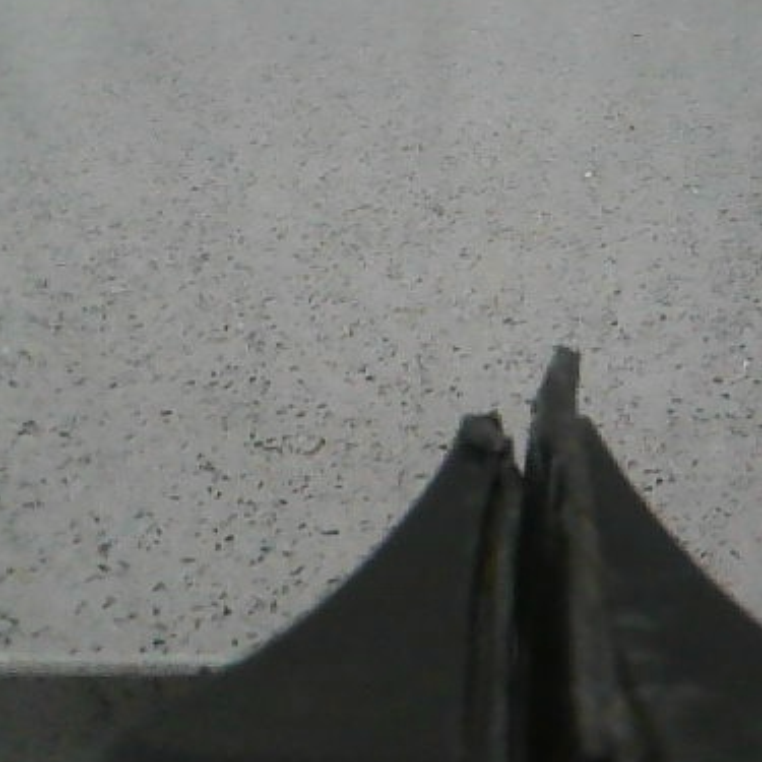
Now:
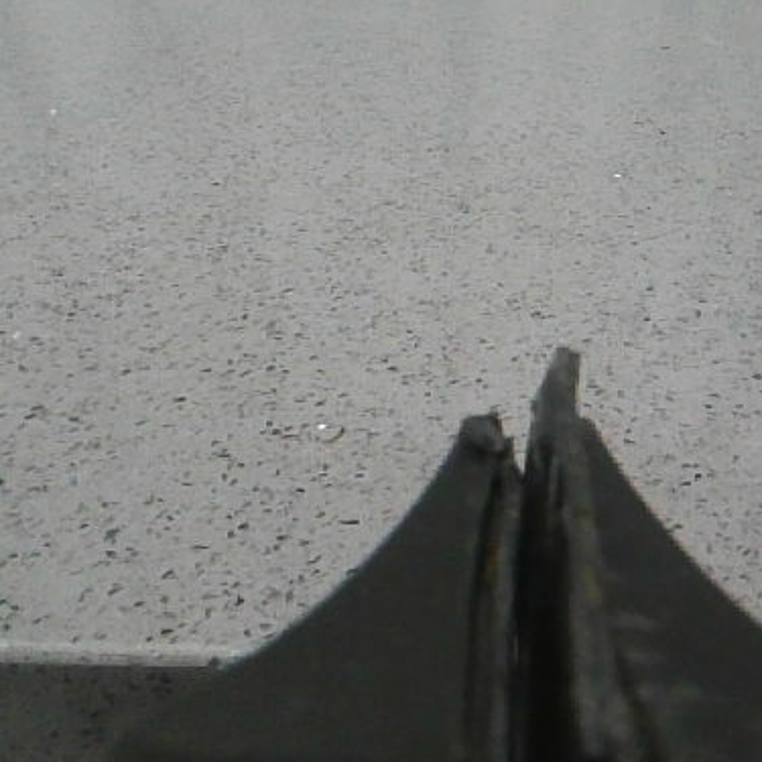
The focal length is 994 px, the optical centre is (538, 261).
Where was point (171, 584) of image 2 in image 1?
[162, 596]
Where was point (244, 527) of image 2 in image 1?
[230, 539]
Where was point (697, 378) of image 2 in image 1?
[661, 383]
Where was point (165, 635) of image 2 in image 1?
[157, 645]
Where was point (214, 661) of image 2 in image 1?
[204, 670]
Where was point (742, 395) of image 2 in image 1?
[703, 399]
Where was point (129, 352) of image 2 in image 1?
[115, 365]
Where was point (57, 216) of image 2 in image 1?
[40, 224]
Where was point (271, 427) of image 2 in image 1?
[254, 439]
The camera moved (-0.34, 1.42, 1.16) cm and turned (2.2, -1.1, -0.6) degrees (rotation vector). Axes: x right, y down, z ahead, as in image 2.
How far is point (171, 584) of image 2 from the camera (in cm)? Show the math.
In image 1: (162, 596)
Lens distortion: small
Corrected for the turn = (162, 596) rotated by (-2.2, 1.1, 0.6) degrees = (175, 633)
Shift in y = 633 - 584 = 49 px
Pixels from centre = 633 - 261 = 372 px
Depth = (focal length × move down - pixels from centre × move ahead) / shift = (994 × 1.42 - 372 × 1.16) / 49 = (1411.48 - 431.52) / 49 = 979.96 / 49 = 20.0 cm
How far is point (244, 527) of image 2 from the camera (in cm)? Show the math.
In image 1: (230, 539)
Lens distortion: small
Corrected for the turn = (230, 539) rotated by (-2.2, 1.1, 0.6) degrees = (244, 576)
Shift in y = 576 - 527 = 49 px
Pixels from centre = 576 - 261 = 315 px
Depth = (focal length × move down - pixels from centre × move ahead) / shift = (994 × 1.42 - 315 × 1.16) / 49 = (1411.48 - 365.4) / 49 = 1046.08 / 49 = 21.3 cm
